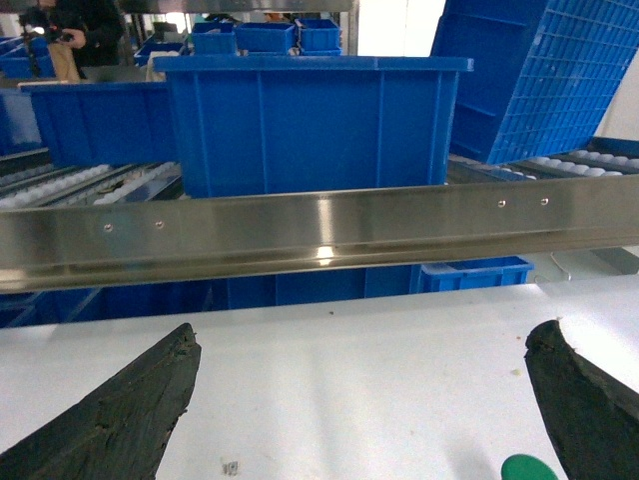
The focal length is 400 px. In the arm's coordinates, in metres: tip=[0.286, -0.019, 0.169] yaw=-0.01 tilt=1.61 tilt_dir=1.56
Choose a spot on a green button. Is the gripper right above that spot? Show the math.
Green button: at (522, 464)
Going straight down, the gripper lands: below the picture
Error right in the picture ≈ 0.120 m
Error up in the picture ≈ 0.092 m
Picture right, in the arm's axes = (cos(yaw), sin(yaw)) = (cos(-0.01), sin(-0.01)) = (1.000, -0.010)
Picture up, in the arm's axes = (-sin(yaw), cos(yaw)) = (0.010, 1.000)
Move = error right × picture right + error up × picture up = 0.120 × (1.000, -0.010) + 0.092 × (0.010, 1.000) = (0.121, 0.091) m
Target = tip + move = (0.286, -0.019) + (0.121, 0.091) = (0.407, 0.072) m
Length of the move = √(0.121² + 0.091²) = 0.151 m
Lined up (within 0.02 m)? 0.151 ≥ 0.02, so no
